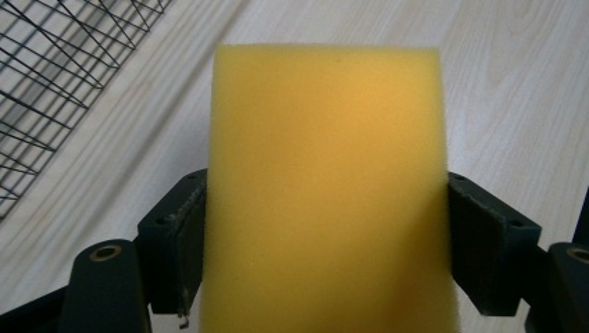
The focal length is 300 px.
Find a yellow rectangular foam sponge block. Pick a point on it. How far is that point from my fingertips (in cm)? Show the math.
Where the fingertips would meet: pixel (320, 186), depth ~ 11.4 cm
Yellow rectangular foam sponge block: pixel (327, 188), depth ~ 7.8 cm
Forward = object depth - fingertip depth = 7.8 - 11.4 = -3.6 cm
Right of the fingertips ~ -0.1 cm
Down from the fingertips ~ -0.2 cm
Total distance = sqrt(forward**2 + right**2 + down**2) = sqrt((-3.6)**2 + (-0.1)**2 + (-0.2)**2) = 3.6 cm
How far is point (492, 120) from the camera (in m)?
0.171
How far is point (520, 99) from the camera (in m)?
0.175
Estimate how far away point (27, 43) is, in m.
0.161
